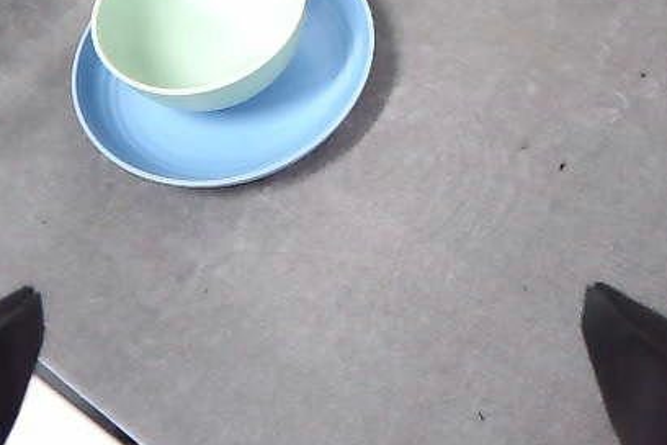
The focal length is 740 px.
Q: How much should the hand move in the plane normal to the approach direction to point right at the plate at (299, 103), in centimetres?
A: 0.8 to the left and 7.9 down
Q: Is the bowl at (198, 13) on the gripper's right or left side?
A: left
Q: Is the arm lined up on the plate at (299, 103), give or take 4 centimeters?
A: No.
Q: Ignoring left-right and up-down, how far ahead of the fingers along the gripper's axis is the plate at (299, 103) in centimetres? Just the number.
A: 33.3
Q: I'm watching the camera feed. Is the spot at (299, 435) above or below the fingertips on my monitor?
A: Below.
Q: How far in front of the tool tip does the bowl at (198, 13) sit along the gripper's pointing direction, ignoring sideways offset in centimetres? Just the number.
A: 38.8
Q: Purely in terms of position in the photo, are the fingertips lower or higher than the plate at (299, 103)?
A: Lower.
